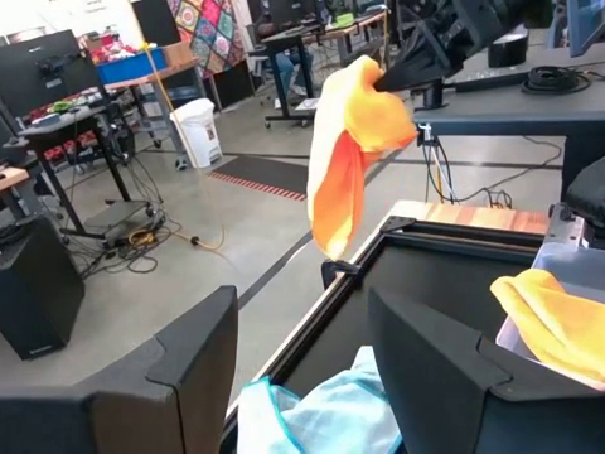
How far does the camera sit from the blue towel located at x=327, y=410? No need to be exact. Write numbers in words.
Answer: Fifty-two centimetres
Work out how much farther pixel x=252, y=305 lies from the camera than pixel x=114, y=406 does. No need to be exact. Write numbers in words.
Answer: Two hundred fifteen centimetres
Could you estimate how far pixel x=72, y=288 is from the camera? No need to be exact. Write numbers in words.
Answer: Two hundred forty-seven centimetres
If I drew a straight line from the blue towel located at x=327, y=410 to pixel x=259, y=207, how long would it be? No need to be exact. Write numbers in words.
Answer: Two hundred seventy-three centimetres
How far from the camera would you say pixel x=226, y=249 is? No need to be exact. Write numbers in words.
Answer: Two hundred seventy-six centimetres
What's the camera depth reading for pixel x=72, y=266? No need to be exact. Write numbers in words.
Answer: Two hundred fifty-seven centimetres
